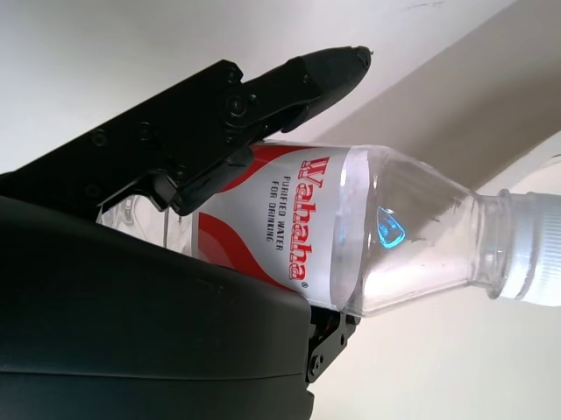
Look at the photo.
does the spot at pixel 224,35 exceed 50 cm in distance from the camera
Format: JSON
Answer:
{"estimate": false}
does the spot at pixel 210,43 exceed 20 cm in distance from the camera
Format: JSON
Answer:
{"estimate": true}
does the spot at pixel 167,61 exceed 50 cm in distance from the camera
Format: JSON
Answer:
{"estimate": false}
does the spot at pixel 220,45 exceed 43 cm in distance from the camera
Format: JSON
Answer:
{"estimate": false}
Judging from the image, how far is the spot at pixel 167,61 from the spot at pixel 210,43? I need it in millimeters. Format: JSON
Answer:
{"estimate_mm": 37}
